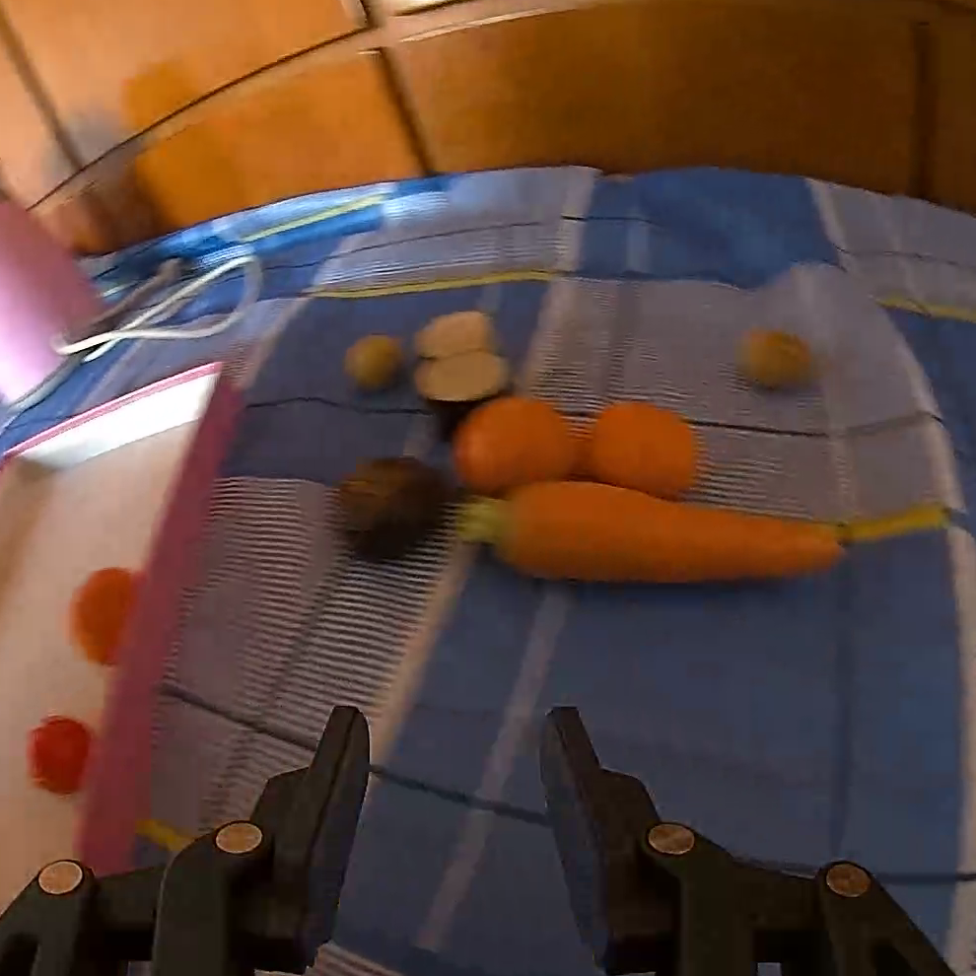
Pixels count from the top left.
Between the carrot located at 545,528 and the dark wrinkled fruit located at 392,502, the object deeper in the scene is the dark wrinkled fruit.
A grasp on the carrot located at 545,528 requires a jaw opening of about 1.0 inches.
The width of the dark wrinkled fruit located at 392,502 is 1.5 inches.
distance from the dark wrinkled fruit located at 392,502 to the red tomato located at 58,746 is roughly 5.8 inches
